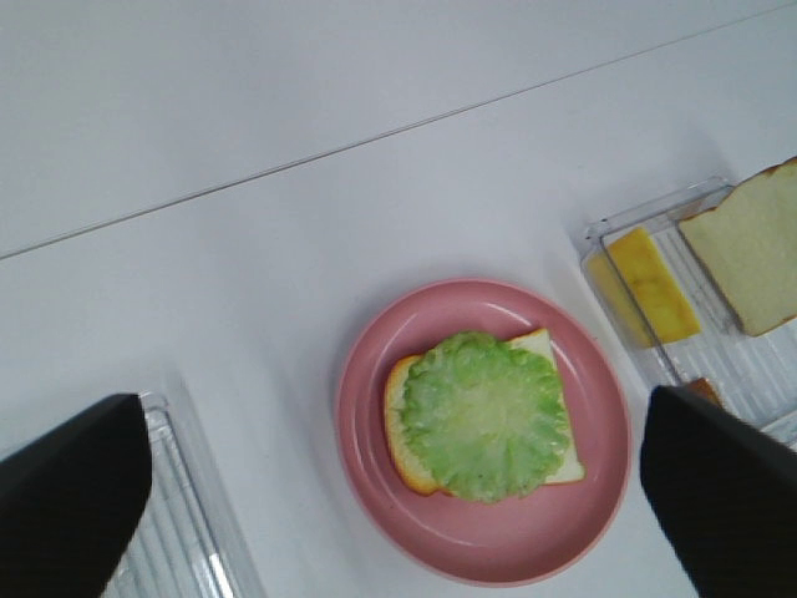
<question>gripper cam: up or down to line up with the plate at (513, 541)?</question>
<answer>down</answer>
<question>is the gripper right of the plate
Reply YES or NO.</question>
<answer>NO</answer>
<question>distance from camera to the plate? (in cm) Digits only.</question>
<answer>42.3</answer>
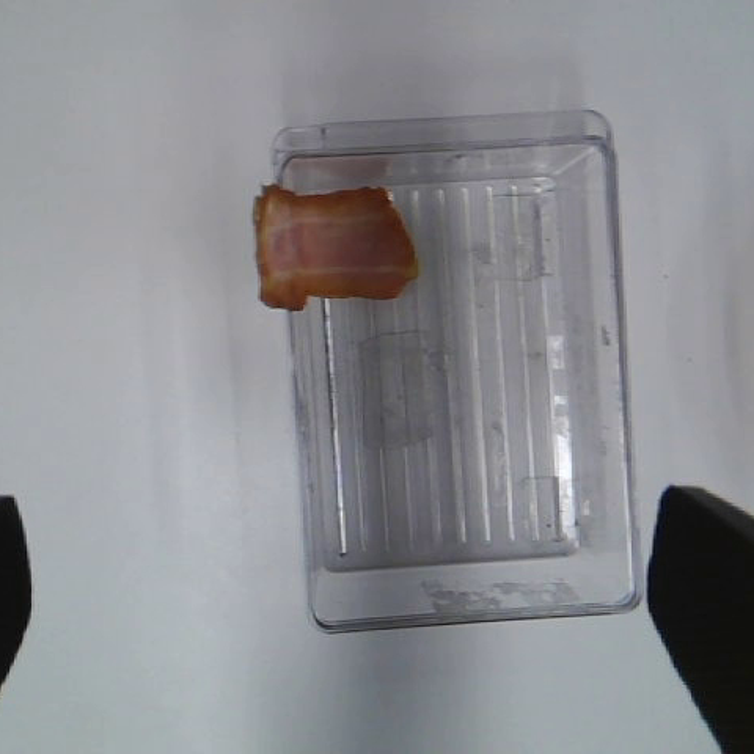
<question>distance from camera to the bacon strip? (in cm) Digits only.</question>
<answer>34.4</answer>
